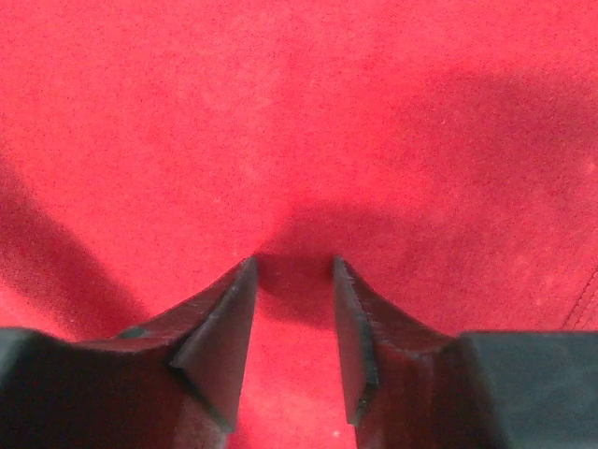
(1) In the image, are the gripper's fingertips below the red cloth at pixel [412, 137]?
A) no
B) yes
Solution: B)
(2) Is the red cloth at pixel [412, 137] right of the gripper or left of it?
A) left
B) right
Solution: B)
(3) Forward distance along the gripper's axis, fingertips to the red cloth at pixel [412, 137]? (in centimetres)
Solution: 2.2 centimetres.
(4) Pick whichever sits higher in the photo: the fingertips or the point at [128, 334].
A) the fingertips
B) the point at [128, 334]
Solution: A)
